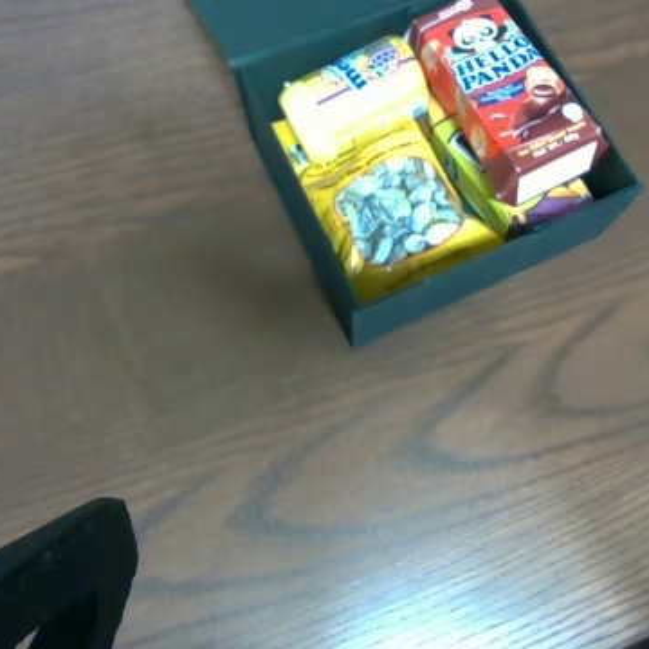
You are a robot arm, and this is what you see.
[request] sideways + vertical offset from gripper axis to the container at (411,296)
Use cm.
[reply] 0.8 cm right, then 6.3 cm down
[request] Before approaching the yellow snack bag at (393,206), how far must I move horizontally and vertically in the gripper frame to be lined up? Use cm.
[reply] 0.3 cm left, then 2.9 cm down
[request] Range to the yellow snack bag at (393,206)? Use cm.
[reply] 39.5 cm
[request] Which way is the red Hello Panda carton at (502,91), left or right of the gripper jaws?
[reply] Right
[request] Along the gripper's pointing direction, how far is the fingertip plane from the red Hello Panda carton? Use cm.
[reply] 31.5 cm
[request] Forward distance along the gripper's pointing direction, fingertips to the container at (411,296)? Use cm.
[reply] 24.5 cm
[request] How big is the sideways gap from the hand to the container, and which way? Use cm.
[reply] 0.8 cm right
